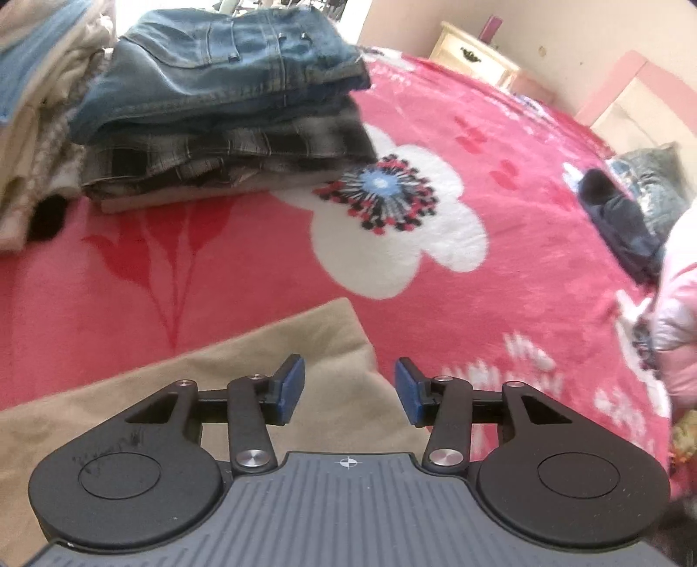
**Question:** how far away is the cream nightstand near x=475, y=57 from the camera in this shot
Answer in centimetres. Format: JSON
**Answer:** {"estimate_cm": 106.6}

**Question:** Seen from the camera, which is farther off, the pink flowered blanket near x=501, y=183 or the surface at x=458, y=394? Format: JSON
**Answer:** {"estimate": "pink flowered blanket near x=501, y=183"}

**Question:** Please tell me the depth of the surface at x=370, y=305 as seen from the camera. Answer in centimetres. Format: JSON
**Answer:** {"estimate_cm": 22.7}

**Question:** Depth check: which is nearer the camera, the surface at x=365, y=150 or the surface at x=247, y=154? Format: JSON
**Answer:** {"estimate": "surface at x=247, y=154"}

